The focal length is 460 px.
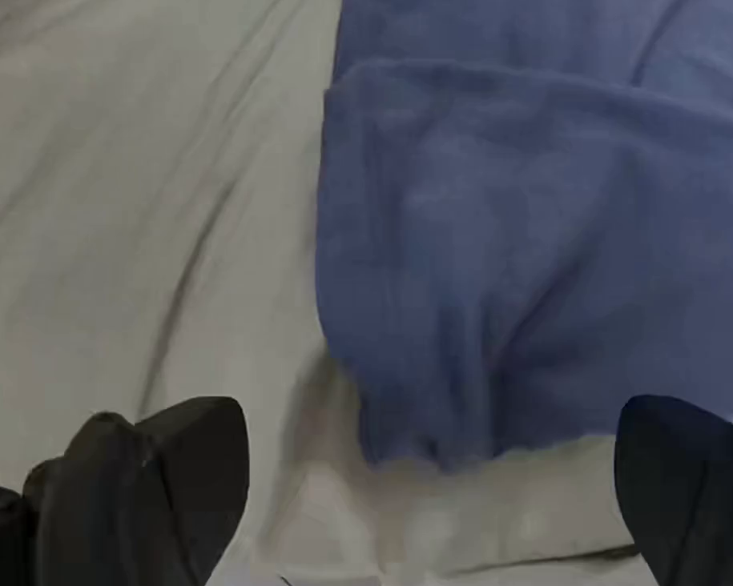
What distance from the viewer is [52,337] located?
0.14 m

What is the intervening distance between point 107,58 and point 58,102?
0.106 feet

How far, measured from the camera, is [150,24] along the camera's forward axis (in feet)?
0.61

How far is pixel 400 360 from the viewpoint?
140 millimetres

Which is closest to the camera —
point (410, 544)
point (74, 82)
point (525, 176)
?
point (410, 544)

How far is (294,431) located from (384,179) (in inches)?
3.49

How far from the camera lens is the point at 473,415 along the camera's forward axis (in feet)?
0.45

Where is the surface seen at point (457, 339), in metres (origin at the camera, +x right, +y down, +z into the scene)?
(0.028, 0.015, 0.140)

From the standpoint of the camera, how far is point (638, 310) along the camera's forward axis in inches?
5.57

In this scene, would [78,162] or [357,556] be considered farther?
[78,162]

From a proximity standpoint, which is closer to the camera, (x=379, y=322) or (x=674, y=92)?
(x=379, y=322)

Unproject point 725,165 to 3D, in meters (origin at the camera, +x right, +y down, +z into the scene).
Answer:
(0.158, -0.051, 0.153)

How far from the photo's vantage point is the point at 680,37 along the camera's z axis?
17.8 cm

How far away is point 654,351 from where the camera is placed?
5.40 inches

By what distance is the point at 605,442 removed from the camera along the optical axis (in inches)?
5.37

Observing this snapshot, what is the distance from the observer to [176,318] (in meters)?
0.14

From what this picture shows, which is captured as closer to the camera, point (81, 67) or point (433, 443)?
point (433, 443)

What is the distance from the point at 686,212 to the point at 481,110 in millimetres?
95

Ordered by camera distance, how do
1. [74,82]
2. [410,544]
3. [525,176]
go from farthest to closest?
[74,82]
[525,176]
[410,544]

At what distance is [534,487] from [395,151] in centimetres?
12.6

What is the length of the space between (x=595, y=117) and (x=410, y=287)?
0.349ft

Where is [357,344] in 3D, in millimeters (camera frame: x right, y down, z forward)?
(-3, 16, 141)

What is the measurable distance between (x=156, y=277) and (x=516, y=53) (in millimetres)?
173
